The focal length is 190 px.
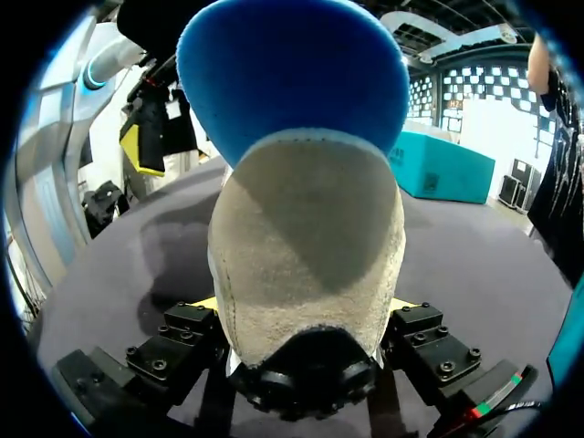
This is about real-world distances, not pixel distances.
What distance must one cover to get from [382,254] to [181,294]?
6.64 inches

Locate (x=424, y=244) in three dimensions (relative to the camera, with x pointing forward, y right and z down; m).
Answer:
(0.219, 0.159, 0.026)

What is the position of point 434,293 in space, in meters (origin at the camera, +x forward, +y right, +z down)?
(0.146, 0.125, 0.067)

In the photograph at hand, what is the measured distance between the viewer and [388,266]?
0.06m

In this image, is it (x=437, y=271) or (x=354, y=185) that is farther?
(x=437, y=271)

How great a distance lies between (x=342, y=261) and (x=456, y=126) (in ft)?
22.41

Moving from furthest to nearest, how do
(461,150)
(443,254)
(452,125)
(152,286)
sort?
(452,125), (461,150), (443,254), (152,286)

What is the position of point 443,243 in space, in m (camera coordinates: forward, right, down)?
(0.220, 0.195, 0.027)

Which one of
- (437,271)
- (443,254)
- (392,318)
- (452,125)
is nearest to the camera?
(392,318)

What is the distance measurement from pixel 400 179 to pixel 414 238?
9.77 inches

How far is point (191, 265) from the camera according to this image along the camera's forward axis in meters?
0.18

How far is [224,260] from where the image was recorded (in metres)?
0.06

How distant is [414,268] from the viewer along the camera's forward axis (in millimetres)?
179

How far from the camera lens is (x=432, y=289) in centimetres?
15.0

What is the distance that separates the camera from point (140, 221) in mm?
256

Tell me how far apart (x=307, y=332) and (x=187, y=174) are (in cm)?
63.2

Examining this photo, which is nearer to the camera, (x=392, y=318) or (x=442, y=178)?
(x=392, y=318)

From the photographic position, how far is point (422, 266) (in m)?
0.18

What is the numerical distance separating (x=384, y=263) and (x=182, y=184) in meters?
0.53

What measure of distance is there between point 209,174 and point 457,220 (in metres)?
0.63

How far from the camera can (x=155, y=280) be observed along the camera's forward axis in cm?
14.8

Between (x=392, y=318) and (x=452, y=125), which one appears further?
(x=452, y=125)

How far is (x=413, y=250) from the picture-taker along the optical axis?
20.8 centimetres
